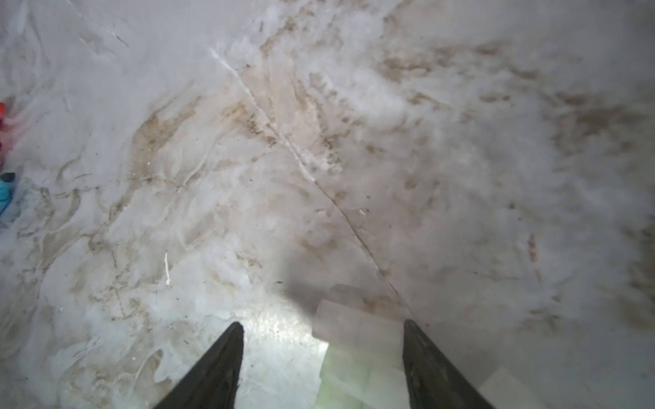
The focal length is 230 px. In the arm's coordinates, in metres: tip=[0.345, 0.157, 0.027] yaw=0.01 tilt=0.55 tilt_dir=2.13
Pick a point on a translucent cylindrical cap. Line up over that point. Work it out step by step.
Translucent cylindrical cap: at (357, 330)
Spot straight below the gripper: (332, 320)
Gap right in the image: about 0.012 m
Gap up in the image: about -0.003 m
Image right, in the arm's axes = (cos(yaw), sin(yaw)) = (cos(0.01), sin(0.01)) = (1.000, 0.010)
Image up, in the arm's axes = (-sin(yaw), cos(yaw)) = (-0.010, 1.000)
Move = gap right * image right + gap up * image up = 0.012 * (1.000, 0.010) + (-0.003) * (-0.010, 1.000) = (0.012, -0.003) m
New position = tip + move = (0.345, 0.157) + (0.012, -0.003) = (0.357, 0.154) m
Length of the move = sqrt(0.012^2 + (-0.003)^2) = 0.012 m
Already lined up (within 0.02 m)? 0.012 < 0.02, so yes
